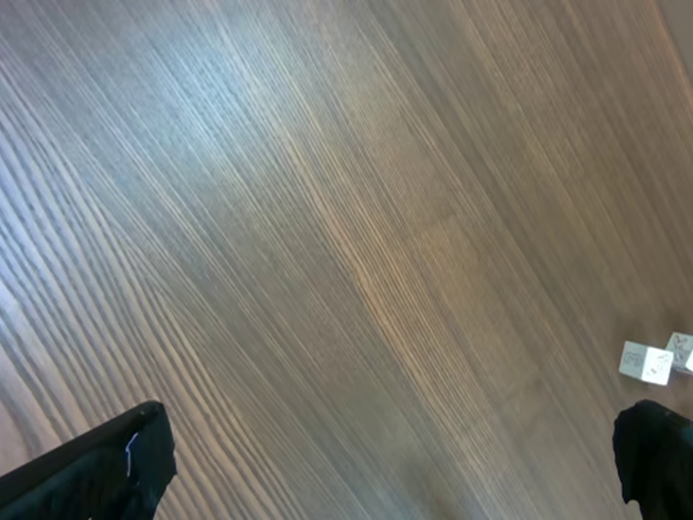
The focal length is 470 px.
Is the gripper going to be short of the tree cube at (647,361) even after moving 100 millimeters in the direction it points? Yep
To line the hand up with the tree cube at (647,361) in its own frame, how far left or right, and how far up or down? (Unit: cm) Right 21.5 centimeters and down 18.8 centimeters
